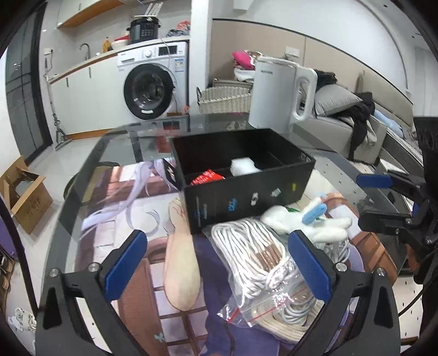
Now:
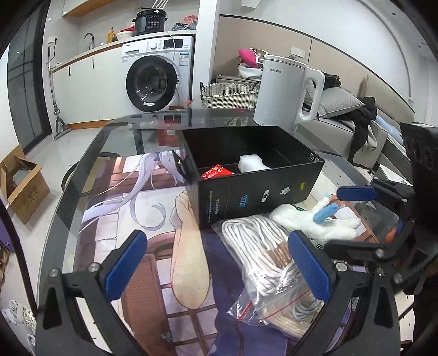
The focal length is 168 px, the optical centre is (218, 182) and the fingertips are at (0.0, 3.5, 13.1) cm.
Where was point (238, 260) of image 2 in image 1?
[226, 263]
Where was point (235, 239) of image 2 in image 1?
[223, 243]
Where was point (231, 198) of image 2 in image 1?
[220, 202]
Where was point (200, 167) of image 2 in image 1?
[191, 173]
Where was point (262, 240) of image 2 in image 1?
[250, 243]
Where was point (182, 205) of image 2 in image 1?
[175, 211]
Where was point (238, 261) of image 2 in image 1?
[226, 264]
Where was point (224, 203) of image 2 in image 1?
[213, 208]
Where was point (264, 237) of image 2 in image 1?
[253, 240]
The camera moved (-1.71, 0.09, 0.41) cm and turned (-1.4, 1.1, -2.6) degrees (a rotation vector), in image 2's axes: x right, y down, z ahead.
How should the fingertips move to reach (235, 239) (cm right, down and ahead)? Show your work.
In image 1: (223, 243)
Lens distortion: small
Without the rotation = (223, 243) rotated by (1.4, -1.1, 2.6) degrees = (217, 238)
Parallax in x = 217 - 235 = -18 px
Pixels from centre = 217 - 218 = -1 px
Depth = (focal length · move right - pixels from centre · move ahead) / parallax = (168 · (-1.71) - (-1) · 0.41) / (-18) = (-287.28 - (-0.41)) / (-18) = -286.87 / (-18) = 15.9 cm
Right of the camera ≈ 1.7 cm
Down from the camera ≈ 5.7 cm
Offset = (right, down, depth) - fingertips = (1.7, 5.7, 15.9) - (0.0, 3.5, 13.1) = (1.7, 2.2, 2.8) cm
Between the fingers? no
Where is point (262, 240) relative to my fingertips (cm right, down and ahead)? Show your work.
In image 1: (250, 243)
Lens distortion: too large to triangulate
Estimated depth ≈ 15.1 cm
Right of the camera ≈ 4.3 cm
Down from the camera ≈ 5.6 cm
Offset = (right, down, depth) - fingertips = (4.3, 5.6, 15.1) - (0.0, 3.5, 13.1) = (4.3, 2.1, 2.0) cm
Between the fingers? no
